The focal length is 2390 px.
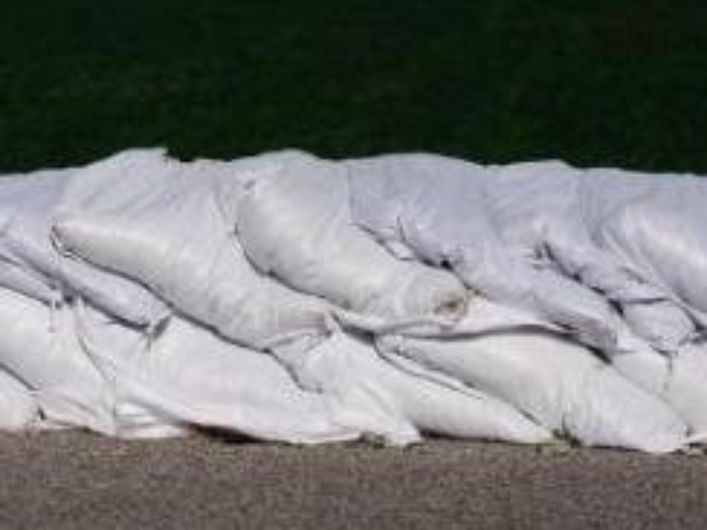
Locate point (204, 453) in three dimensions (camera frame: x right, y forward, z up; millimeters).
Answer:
(-447, 7199, -567)

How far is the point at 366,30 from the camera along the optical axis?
1620 inches

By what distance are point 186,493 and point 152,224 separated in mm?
1248

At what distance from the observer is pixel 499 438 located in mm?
7390

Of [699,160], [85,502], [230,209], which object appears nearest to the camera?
[85,502]

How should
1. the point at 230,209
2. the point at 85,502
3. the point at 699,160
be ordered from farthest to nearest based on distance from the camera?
the point at 699,160 → the point at 230,209 → the point at 85,502

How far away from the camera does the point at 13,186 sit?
25.7 ft

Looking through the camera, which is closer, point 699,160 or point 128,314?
point 128,314

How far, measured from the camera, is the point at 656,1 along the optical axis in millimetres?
52068

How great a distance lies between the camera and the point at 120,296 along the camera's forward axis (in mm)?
7514

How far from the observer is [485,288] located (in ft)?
24.7

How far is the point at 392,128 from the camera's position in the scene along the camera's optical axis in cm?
2326

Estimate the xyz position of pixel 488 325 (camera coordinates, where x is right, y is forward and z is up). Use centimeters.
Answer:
(41, 745, -19)

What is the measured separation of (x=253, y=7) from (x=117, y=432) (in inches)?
1684

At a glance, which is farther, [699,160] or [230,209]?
[699,160]

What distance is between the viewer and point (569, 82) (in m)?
29.2

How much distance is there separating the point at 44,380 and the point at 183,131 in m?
15.7

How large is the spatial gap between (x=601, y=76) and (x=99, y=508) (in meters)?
24.3

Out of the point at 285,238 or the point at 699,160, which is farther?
the point at 699,160

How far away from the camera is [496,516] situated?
21.0ft

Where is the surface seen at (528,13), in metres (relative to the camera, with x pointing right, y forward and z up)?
(3.37, 47.02, 4.89)

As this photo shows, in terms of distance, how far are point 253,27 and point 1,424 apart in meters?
35.0

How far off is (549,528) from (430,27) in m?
36.2
